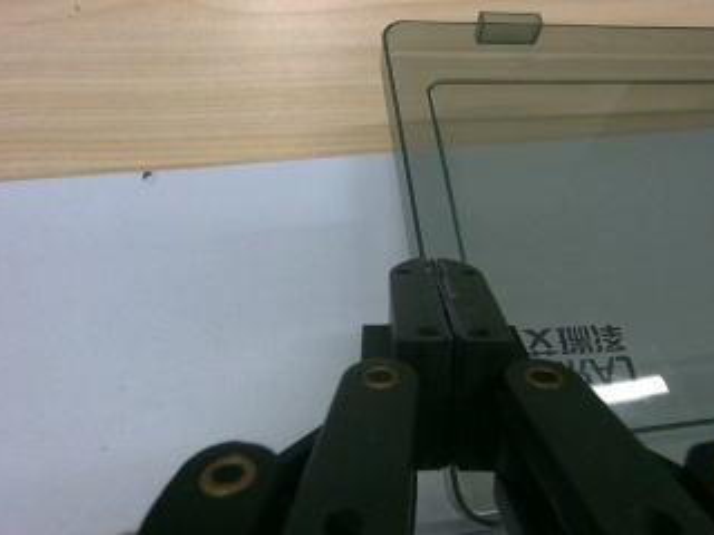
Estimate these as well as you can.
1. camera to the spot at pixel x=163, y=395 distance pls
I'd say 0.128 meters.
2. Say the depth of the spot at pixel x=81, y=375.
About 0.129 meters from the camera.
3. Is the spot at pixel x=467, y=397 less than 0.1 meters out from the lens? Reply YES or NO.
YES
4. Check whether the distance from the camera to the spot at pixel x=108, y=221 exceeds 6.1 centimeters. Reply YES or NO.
YES
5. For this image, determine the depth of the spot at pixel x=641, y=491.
0.047 meters, roughly.
